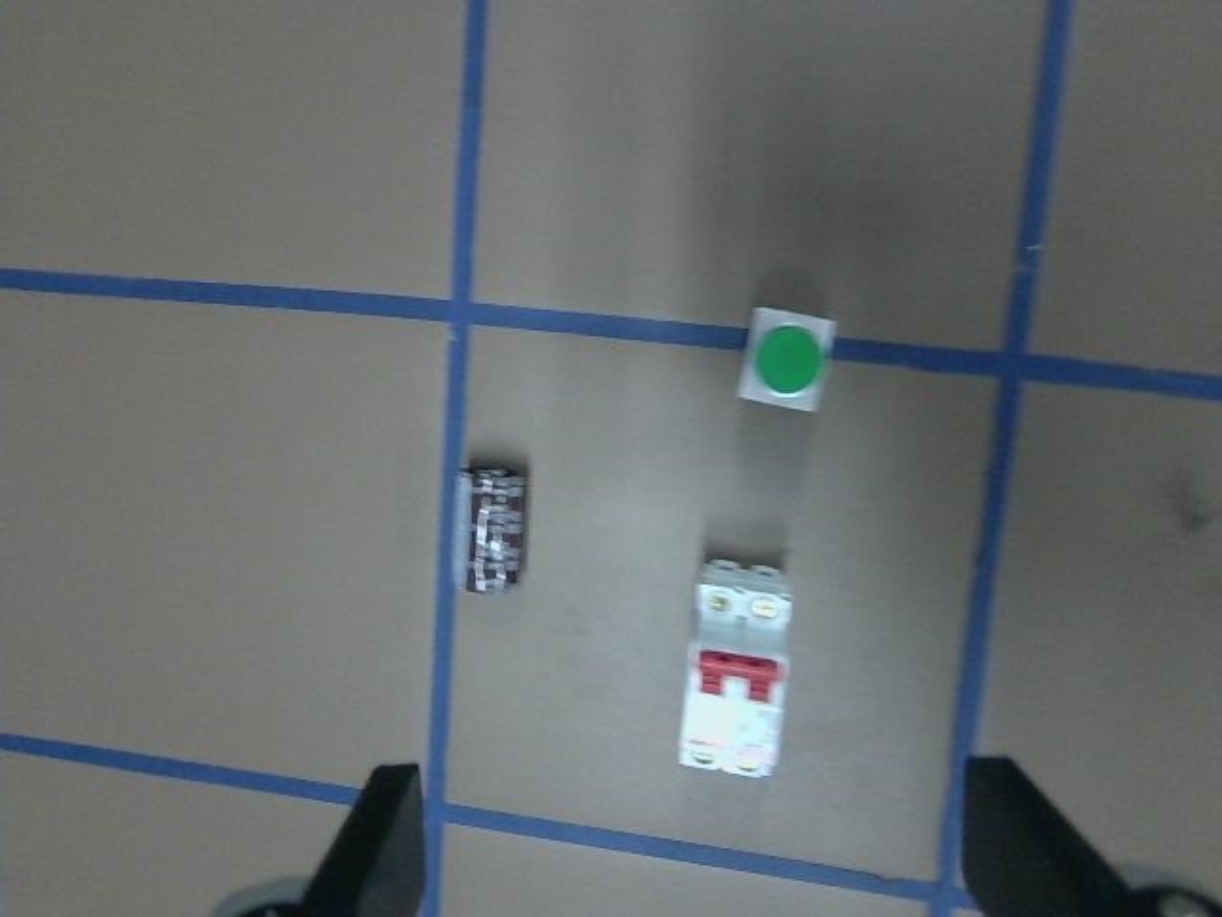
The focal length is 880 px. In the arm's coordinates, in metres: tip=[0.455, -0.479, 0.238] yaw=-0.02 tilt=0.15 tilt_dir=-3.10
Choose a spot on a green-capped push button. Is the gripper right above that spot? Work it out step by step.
Green-capped push button: at (787, 358)
Where the gripper would land: (725, 532)
Gap right in the image ≈ 0.024 m
Gap up in the image ≈ 0.076 m
Image right, in the arm's axes = (cos(yaw), sin(yaw)) = (cos(-0.02), sin(-0.02)) = (1.000, -0.020)
Image up, in the arm's axes = (-sin(yaw), cos(yaw)) = (0.020, 1.000)
Move = gap right · image right + gap up · image up = 0.024 · (1.000, -0.020) + 0.076 · (0.020, 1.000) = (0.026, 0.076) m
Target = tip + move = (0.455, -0.479) + (0.026, 0.076) = (0.481, -0.403) m
Distance to move = √(0.026² + 0.076²) = 0.080 m
Lined up (within 0.02 m)? 0.080 ≥ 0.02, so no
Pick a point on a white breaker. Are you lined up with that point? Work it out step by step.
White breaker: at (736, 654)
Where the gripper would land: (725, 532)
Gap right in the image ≈ 0.006 m
Gap up in the image ≈ -0.042 m
Image right, in the arm's axes = (cos(yaw), sin(yaw)) = (cos(-0.02), sin(-0.02)) = (1.000, -0.020)
Image up, in the arm's axes = (-sin(yaw), cos(yaw)) = (0.020, 1.000)
Move = gap right · image right + gap up · image up = 0.006 · (1.000, -0.020) + (-0.042) · (0.020, 1.000) = (0.005, -0.042) m
Target = tip + move = (0.455, -0.479) + (0.005, -0.042) = (0.460, -0.521) m
Distance to move = √(0.005² + (-0.042)²) = 0.042 m
Lined up (within 0.02 m)? 0.042 ≥ 0.02, so no
